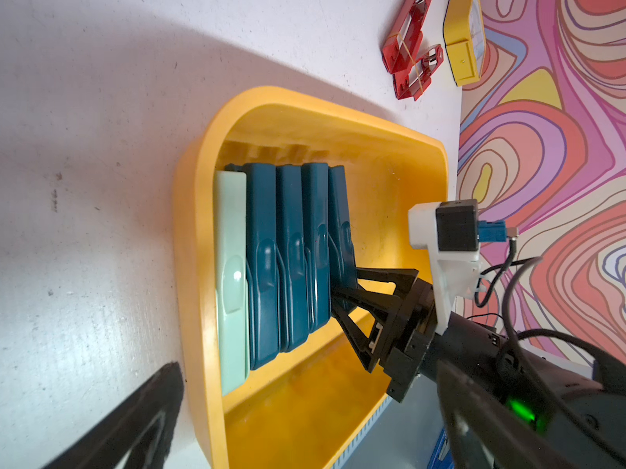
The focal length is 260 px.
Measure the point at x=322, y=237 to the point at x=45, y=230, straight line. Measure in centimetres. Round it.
The estimated distance from the point at x=45, y=230 to the point at x=322, y=237 is 17 centimetres.
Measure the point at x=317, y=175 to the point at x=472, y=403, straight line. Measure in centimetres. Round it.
The estimated distance from the point at x=472, y=403 to the point at x=317, y=175 is 17 centimetres.
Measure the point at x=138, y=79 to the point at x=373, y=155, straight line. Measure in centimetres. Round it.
The estimated distance from the point at x=373, y=155 to the point at x=138, y=79 is 24 centimetres.
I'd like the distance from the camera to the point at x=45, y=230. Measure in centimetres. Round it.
The point at x=45, y=230 is at a depth of 12 centimetres.
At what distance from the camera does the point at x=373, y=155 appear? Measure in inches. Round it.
In camera coordinates, the point at x=373, y=155 has a depth of 12 inches.
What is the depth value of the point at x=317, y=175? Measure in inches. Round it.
From the viewpoint of this photo, the point at x=317, y=175 is 8 inches away.
